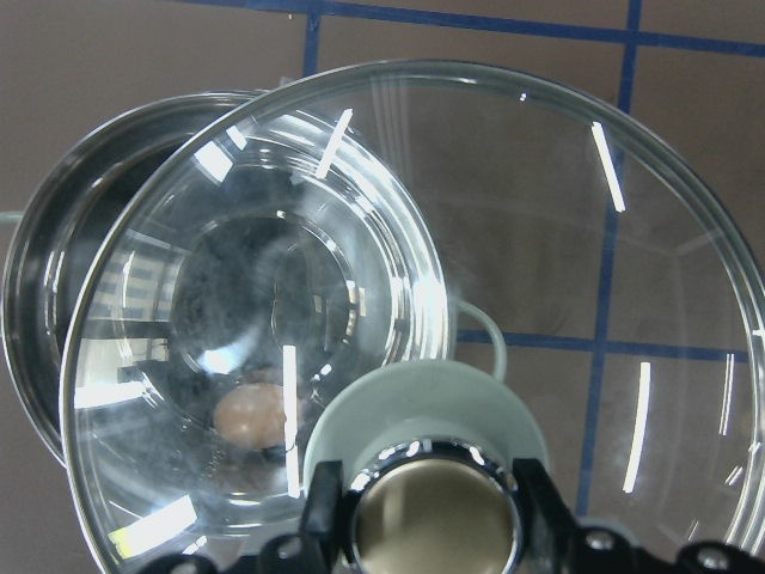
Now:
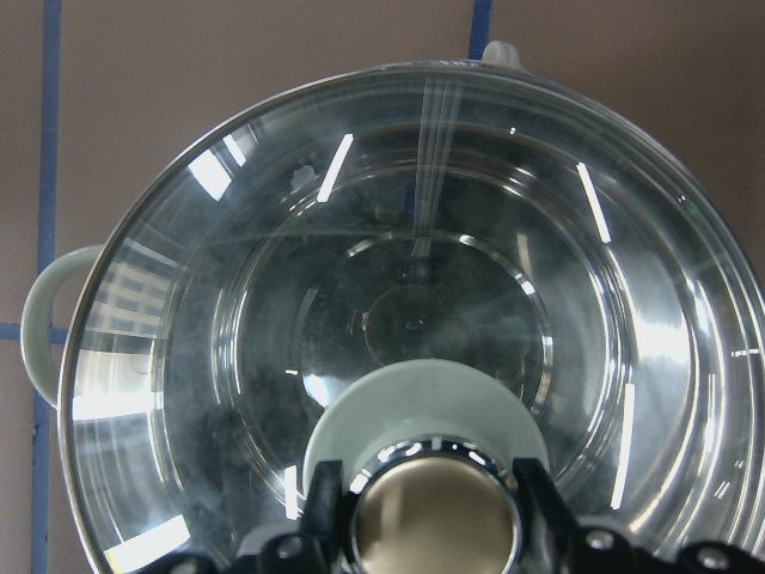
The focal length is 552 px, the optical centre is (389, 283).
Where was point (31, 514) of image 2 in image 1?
out of view
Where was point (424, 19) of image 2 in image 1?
[268, 57]
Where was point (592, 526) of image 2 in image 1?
on the gripper
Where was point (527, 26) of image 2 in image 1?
[344, 63]
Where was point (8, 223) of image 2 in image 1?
out of view
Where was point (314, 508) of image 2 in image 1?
on the gripper
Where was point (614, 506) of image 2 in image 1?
hidden
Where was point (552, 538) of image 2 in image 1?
on the gripper
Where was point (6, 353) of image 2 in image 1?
out of view
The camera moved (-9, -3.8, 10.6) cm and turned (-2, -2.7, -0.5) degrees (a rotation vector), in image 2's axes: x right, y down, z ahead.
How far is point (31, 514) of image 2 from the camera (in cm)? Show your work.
Same point in image 1: out of view, so can't triangulate
Estimated depth ≈ 34.3 cm
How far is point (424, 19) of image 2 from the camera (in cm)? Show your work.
Same point in image 1: (268, 57)
Lens distortion: small
With the camera's turn undone = (268, 57) rotated by (2, 2.7, 0.5) degrees = (295, 35)
Shift in x = 295 - 424 = -129 px
Pixels from centre = 295 - 389 = -94 px
Depth = (focal length × move right - pixels from centre × move ahead) / shift = (552 × (-9) - (-94) × 10.6) / (-129) = (-4968 - (-996.4)) / (-129) = -3971.6 / (-129) = 30.8 cm
